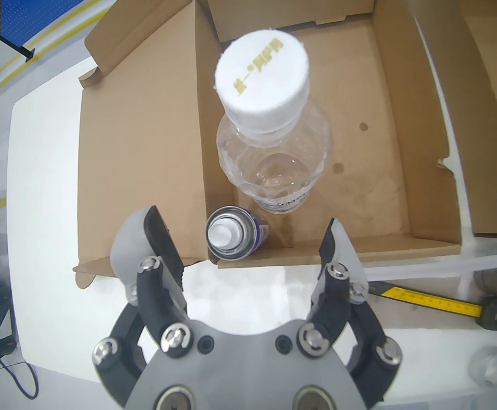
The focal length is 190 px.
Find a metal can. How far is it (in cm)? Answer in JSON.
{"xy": [235, 231], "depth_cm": 12.9}
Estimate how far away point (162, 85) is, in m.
0.221
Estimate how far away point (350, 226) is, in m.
0.211
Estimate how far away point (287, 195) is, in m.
0.114
